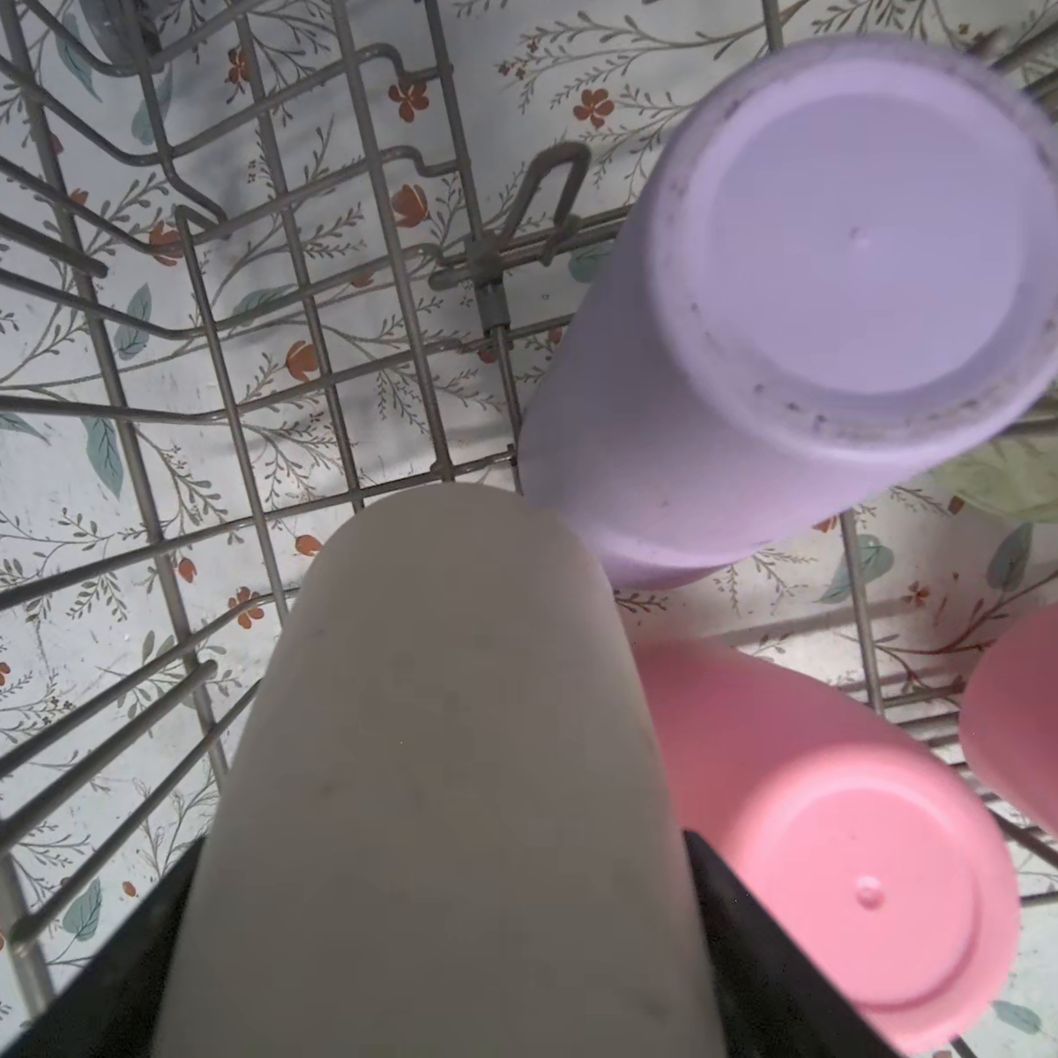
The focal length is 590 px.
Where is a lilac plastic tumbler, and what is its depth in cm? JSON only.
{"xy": [828, 317], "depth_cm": 8.0}
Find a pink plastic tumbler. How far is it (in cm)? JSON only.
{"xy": [858, 839], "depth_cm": 11.7}
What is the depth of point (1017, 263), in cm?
7.9
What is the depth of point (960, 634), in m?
0.24
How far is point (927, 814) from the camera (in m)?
0.12
